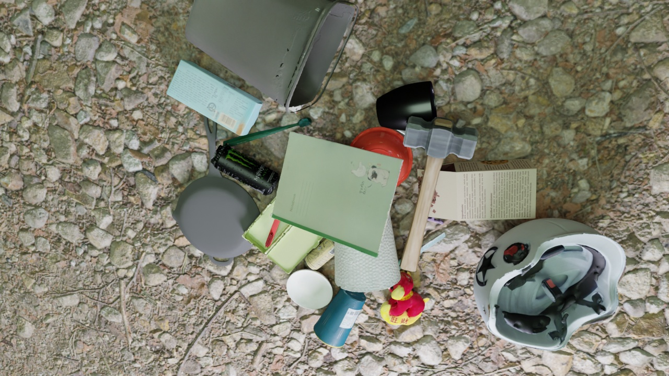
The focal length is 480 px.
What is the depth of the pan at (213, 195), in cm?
102.8
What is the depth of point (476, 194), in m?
0.870
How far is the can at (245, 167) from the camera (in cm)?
97.4
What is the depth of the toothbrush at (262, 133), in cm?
96.4
